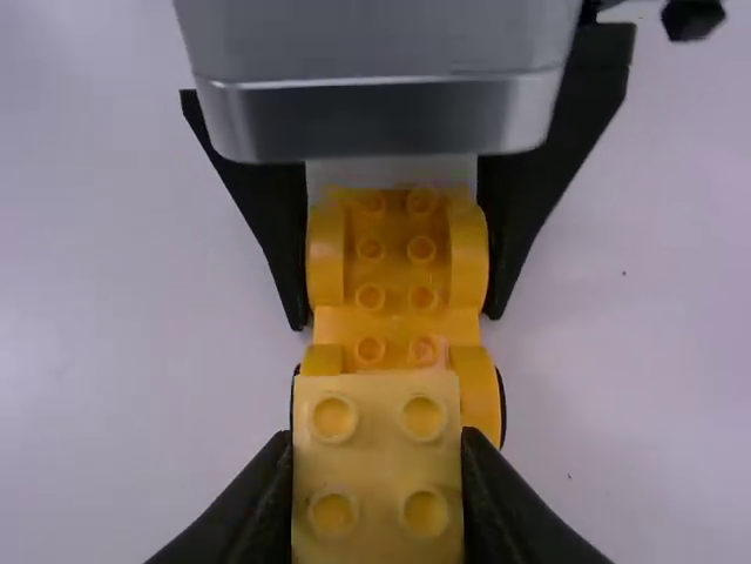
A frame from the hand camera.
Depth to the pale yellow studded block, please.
around 3.5 in
